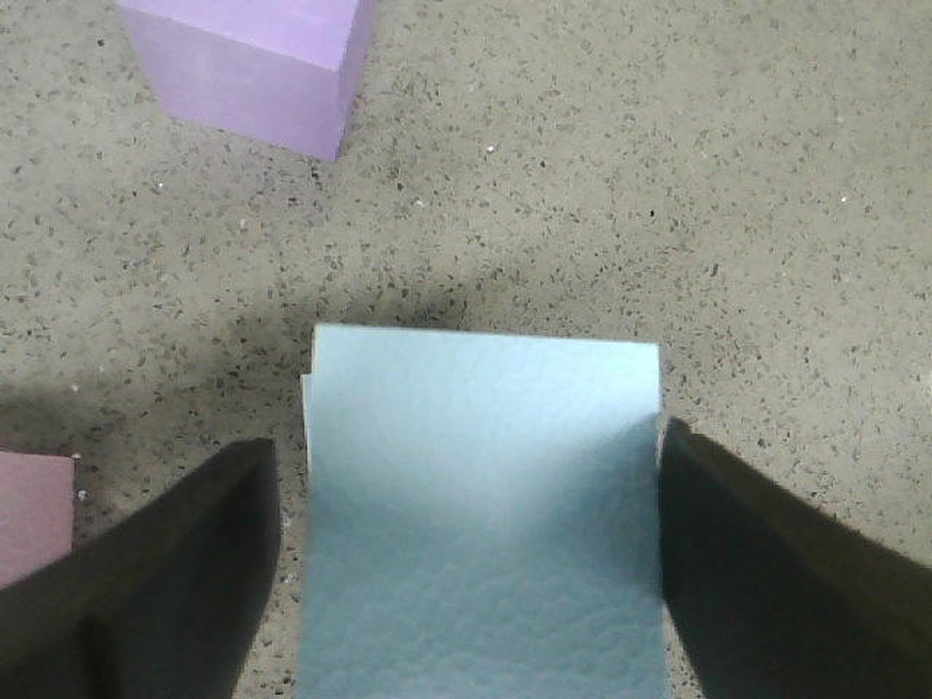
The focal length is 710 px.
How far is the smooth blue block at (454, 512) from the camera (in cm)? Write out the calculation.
Real span ≈ 5.3 cm
Edges: (310, 512), (657, 512)
Apparent span = 657 - 310 = 347 px
Distance from the camera = focal length × real span / apparent span = 710 × 5.3 / 347 = 10.8 cm
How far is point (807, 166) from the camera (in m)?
0.293
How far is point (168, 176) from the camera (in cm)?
23.9
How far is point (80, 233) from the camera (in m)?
0.230
